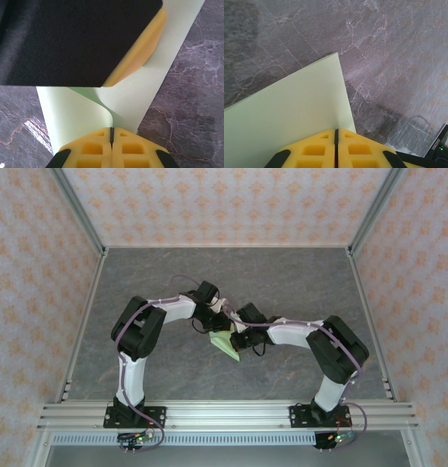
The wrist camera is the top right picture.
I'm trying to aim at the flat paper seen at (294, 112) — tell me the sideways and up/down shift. Left: 20 millimetres; up: 31 millimetres
